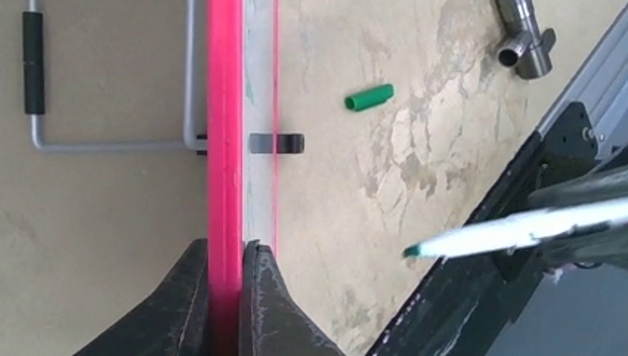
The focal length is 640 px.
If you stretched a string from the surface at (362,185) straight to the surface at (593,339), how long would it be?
0.411 m.
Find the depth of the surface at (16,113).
0.318 m.
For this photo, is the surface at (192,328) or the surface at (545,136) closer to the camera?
The surface at (192,328).
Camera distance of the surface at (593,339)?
0.741 m.
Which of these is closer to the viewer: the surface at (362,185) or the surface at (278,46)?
The surface at (278,46).
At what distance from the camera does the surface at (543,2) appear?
0.616 m.
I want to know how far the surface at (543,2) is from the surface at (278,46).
0.319 m.
